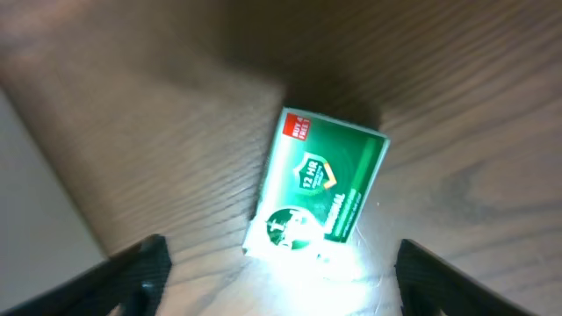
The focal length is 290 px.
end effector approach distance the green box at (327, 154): 2 inches
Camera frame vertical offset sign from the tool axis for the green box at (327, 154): up
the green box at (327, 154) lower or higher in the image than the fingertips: higher
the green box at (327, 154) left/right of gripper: right
